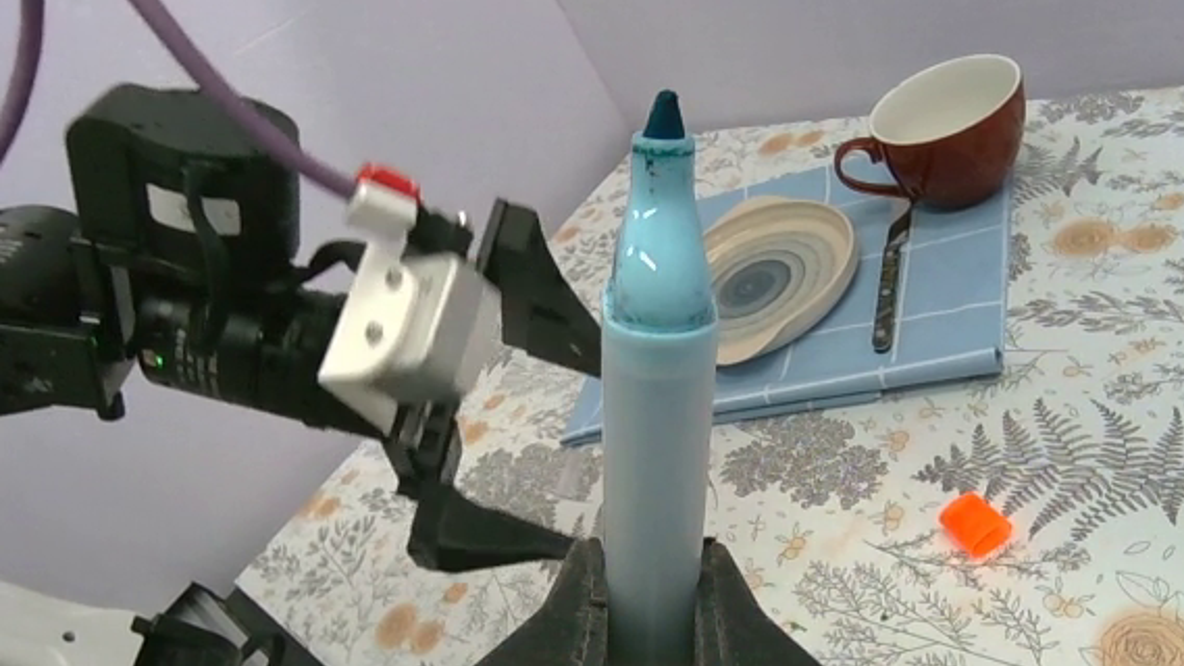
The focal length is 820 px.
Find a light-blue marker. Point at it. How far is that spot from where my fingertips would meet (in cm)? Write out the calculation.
Where the fingertips would meet: pixel (659, 564), depth ≈ 14.9 cm
Light-blue marker: pixel (658, 313), depth ≈ 9.5 cm
Ahead = object depth - fingertip depth = 9.5 - 14.9 = -5.4 cm
Right of the fingertips ≈ 0.0 cm
Down from the fingertips ≈ -3.6 cm
Straight-line distance = sqrt(ahead^2 + right^2 + down^2) = sqrt((-5.4)^2 + 0.0^2 + (-3.6)^2) = 6.5 cm
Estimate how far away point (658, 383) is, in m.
0.099
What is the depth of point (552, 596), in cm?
11.4
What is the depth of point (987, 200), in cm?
62.7
